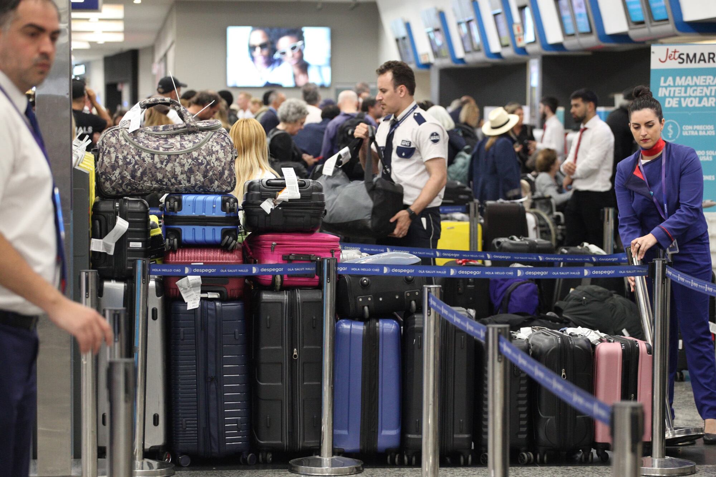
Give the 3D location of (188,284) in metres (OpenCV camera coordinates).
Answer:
(-0.73, 0.20, 7.96)

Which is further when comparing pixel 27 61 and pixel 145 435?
pixel 145 435

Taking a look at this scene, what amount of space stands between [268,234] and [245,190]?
23 centimetres

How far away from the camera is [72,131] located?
7.88 m

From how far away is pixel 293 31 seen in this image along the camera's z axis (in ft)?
145

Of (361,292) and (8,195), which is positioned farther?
(361,292)

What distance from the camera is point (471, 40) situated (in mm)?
32437

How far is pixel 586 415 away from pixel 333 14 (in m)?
37.3

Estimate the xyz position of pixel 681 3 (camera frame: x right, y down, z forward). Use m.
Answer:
(3.13, -2.28, 17.78)

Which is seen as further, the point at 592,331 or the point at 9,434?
the point at 592,331

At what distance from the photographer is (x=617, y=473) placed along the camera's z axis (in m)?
4.47

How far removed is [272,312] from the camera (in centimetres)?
806

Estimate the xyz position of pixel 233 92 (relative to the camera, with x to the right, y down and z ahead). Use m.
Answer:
(-3.00, -3.52, 44.34)

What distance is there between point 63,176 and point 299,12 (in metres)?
37.1

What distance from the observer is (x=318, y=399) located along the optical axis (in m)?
8.17

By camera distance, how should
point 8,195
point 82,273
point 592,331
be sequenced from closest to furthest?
1. point 8,195
2. point 82,273
3. point 592,331

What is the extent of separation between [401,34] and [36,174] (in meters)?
36.2

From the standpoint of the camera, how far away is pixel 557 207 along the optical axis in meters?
18.5

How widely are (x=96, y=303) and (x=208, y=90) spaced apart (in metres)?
9.77

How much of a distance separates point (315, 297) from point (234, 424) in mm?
666

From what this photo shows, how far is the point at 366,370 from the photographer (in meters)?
8.15

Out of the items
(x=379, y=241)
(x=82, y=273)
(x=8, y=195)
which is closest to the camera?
(x=8, y=195)

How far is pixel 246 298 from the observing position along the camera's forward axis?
28.2ft
